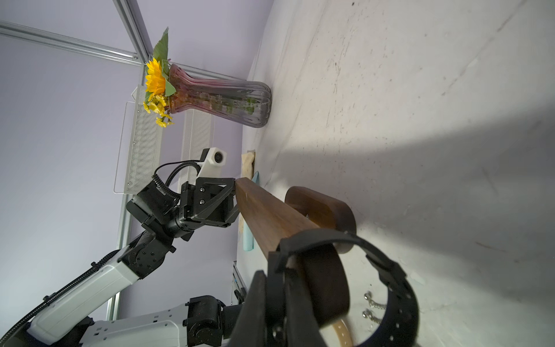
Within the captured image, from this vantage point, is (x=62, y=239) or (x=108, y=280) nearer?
(x=108, y=280)

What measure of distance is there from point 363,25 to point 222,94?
0.318 metres

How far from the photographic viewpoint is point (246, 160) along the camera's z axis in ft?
2.114

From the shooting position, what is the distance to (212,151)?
388mm

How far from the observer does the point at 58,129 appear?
66.4 centimetres

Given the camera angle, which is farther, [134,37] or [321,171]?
[134,37]

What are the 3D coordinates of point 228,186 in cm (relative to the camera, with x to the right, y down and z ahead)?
(-7.1, 2.6, 30.6)

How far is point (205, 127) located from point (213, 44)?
27.6 cm

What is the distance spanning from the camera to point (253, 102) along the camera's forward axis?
0.451m

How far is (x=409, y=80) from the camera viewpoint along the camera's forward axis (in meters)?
0.140

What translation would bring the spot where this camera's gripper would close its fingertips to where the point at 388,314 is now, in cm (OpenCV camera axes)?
(5.5, 1.5, -0.1)

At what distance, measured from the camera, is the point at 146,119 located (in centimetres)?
69.6

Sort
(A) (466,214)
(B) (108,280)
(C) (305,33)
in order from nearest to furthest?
1. (A) (466,214)
2. (C) (305,33)
3. (B) (108,280)

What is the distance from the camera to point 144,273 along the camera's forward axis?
14.51 inches

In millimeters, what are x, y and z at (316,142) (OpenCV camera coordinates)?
(55, -33, 253)

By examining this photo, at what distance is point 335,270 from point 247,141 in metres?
0.638

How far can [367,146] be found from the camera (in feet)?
0.565

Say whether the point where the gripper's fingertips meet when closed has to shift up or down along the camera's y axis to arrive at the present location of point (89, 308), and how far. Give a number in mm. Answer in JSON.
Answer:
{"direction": "down", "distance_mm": 187}

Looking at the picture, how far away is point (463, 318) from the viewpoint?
0.102 meters

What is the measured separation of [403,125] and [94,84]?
0.972 metres

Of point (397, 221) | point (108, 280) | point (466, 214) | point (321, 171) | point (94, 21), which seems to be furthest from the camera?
point (94, 21)

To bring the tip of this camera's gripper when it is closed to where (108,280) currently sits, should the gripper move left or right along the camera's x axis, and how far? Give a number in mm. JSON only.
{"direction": "left", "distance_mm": 301}

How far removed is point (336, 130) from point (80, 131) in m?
0.884

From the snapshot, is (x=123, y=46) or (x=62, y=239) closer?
(x=62, y=239)

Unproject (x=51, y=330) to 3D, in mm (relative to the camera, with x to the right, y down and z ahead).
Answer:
(-385, 261, 338)

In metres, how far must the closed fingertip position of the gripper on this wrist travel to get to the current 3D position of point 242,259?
0.606

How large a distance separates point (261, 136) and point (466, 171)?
17.73 inches
